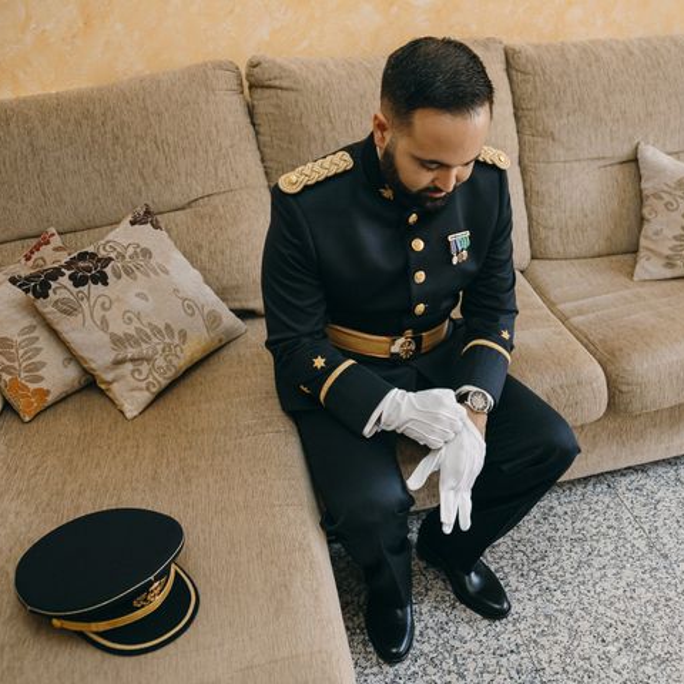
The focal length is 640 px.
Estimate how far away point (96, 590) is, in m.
0.946
